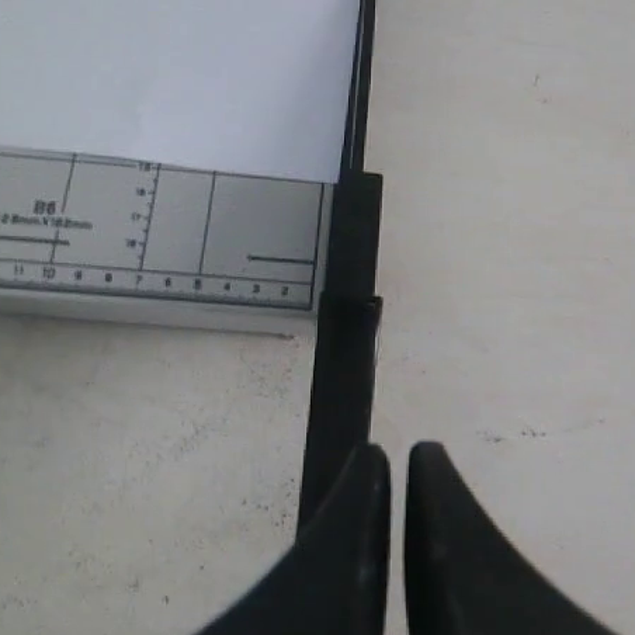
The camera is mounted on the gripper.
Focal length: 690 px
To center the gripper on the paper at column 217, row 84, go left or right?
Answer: left
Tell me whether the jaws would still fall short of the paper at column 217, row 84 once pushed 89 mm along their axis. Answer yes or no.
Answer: yes
